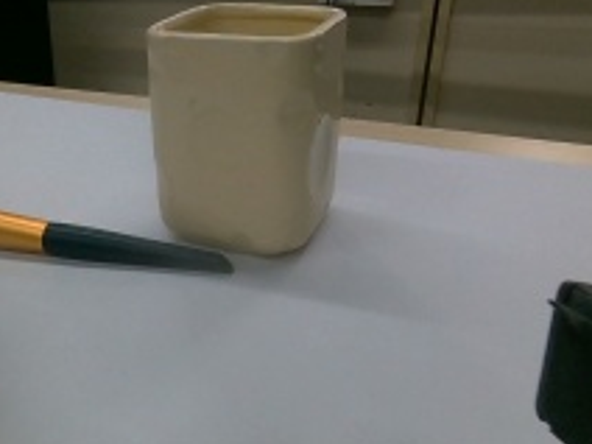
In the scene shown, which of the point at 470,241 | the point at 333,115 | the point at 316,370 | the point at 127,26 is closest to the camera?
the point at 316,370

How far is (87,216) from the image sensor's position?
1.129ft

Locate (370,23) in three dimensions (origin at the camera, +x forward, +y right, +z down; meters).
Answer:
(1.504, 0.164, -0.463)

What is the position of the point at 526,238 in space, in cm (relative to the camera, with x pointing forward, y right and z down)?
(34.1, 11.7, 1.0)

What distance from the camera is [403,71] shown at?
1537 mm

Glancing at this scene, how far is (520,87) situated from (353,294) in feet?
4.359

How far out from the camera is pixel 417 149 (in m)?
0.454

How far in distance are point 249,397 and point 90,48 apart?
5.504 ft

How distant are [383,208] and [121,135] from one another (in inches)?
8.61

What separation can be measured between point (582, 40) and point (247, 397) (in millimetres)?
1395

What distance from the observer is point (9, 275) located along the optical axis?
28.6 centimetres

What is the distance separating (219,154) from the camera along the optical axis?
28.3cm

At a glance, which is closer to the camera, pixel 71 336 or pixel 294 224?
pixel 71 336

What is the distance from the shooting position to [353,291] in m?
0.289

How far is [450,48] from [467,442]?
4.555 feet

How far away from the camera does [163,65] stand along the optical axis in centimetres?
27.4

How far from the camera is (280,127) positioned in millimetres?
272

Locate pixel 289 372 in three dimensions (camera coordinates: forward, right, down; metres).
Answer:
(0.237, -0.003, 0.059)

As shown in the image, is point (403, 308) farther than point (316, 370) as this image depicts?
Yes

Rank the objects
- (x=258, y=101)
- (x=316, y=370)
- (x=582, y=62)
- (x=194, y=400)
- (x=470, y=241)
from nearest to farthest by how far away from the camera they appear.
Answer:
(x=194, y=400) < (x=316, y=370) < (x=258, y=101) < (x=470, y=241) < (x=582, y=62)

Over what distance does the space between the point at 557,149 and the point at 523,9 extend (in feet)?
3.334

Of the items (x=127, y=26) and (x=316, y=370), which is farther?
(x=127, y=26)

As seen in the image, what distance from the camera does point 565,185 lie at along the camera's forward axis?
1.328 ft
